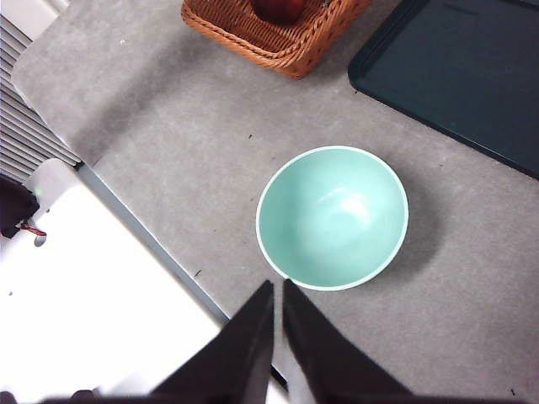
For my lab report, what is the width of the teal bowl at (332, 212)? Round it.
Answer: 13 centimeters.
